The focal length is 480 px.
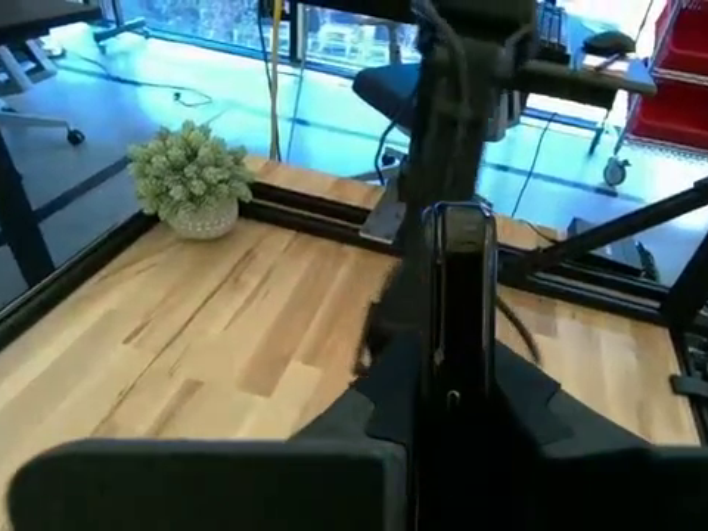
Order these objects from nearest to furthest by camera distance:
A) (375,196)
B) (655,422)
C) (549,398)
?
(549,398)
(655,422)
(375,196)

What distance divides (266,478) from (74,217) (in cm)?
234.8

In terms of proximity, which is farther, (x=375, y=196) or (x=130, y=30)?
(x=130, y=30)

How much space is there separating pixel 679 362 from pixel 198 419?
0.609 metres

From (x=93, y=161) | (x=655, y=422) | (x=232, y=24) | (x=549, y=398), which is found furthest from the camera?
(x=232, y=24)

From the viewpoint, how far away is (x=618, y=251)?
752 millimetres

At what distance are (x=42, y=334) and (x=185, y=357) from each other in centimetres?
16.0

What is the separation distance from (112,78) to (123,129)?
0.819 m

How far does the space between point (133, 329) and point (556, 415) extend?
0.577m

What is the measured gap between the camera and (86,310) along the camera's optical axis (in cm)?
58.3

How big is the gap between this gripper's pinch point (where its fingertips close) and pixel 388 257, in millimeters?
614

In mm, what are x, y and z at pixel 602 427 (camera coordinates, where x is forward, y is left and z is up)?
(59, -33, -21)

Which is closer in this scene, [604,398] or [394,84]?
[604,398]

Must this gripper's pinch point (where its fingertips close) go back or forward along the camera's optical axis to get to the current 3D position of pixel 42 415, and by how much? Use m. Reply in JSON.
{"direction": "forward", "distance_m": 0.368}

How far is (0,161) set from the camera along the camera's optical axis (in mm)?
1455

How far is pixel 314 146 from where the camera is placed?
2.602 metres

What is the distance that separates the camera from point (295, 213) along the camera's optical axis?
0.750 meters

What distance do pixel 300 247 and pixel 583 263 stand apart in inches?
17.59

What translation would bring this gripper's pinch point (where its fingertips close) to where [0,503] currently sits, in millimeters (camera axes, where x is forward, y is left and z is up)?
(305, 308, -175)

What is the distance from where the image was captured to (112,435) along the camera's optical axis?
46.4 centimetres

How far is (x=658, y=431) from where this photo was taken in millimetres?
515

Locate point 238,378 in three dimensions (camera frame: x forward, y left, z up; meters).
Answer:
(0.523, 0.123, -0.121)

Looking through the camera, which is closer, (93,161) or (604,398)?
(604,398)

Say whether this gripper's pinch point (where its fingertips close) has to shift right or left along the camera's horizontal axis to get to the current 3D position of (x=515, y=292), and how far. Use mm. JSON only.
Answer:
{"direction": "right", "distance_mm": 222}

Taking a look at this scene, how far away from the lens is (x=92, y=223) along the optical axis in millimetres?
2059

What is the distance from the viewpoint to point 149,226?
72.0 cm

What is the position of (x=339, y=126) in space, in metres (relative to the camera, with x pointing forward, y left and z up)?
(2.743, 0.074, 0.792)
